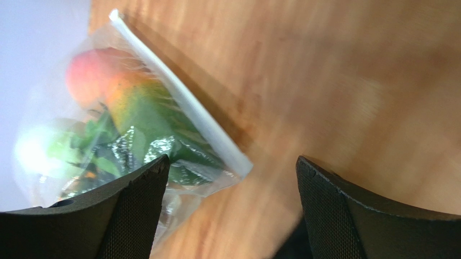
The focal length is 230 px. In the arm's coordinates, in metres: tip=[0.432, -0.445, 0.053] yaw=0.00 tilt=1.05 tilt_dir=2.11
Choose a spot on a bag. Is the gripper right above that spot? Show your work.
Bag: pixel (116, 114)
Going straight down, the gripper lands at: (262, 156)
Offset right in the image ~ -0.086 m
Offset up in the image ~ 0.030 m
Image right, in the arm's axes = (cos(yaw), sin(yaw)) = (cos(0.00), sin(0.00)) = (1.000, 0.000)
Image up, in the arm's axes = (-sin(yaw), cos(yaw)) = (0.000, 1.000)
Move = offset right * image right + offset up * image up = -0.086 * (1.000, 0.000) + 0.030 * (0.000, 1.000) = (-0.086, 0.030) m
Goal = tip + move = (0.432, -0.445) + (-0.086, 0.030) = (0.346, -0.415) m
Distance to move = sqrt((-0.086)**2 + 0.030**2) = 0.091 m
Lined up (within 0.02 m)? 0.091 >= 0.02, so no
